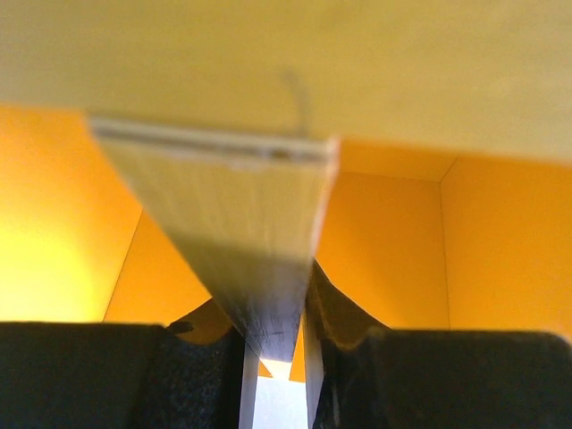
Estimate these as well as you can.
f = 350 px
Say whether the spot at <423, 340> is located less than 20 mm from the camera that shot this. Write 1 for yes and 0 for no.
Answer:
0
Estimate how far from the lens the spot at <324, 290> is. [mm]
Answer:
100
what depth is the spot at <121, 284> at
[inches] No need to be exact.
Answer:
12
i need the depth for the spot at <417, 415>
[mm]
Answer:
29
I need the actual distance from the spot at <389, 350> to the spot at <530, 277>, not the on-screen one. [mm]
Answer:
220
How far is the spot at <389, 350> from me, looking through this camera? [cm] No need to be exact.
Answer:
3
